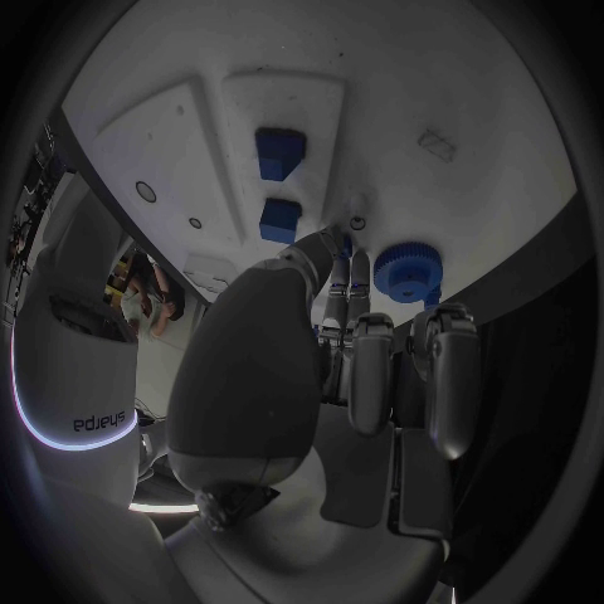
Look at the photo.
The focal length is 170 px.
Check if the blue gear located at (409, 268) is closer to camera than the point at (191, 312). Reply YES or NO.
YES
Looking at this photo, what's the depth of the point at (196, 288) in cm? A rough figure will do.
roughly 30 cm
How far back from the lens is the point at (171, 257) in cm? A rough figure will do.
roughly 20 cm
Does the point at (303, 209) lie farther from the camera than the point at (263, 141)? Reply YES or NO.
YES
